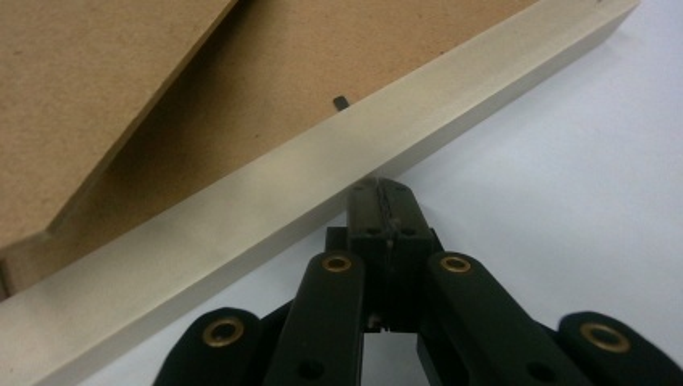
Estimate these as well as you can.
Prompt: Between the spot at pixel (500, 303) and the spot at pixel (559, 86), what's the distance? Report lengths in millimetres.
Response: 153 millimetres

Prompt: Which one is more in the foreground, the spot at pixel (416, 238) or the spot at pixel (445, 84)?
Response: the spot at pixel (416, 238)

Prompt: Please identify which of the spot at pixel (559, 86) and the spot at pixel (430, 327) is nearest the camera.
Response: the spot at pixel (430, 327)

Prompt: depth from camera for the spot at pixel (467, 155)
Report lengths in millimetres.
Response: 153 millimetres

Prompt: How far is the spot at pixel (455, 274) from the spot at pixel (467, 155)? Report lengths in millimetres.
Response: 95 millimetres

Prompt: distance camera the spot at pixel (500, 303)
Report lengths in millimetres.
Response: 61 millimetres

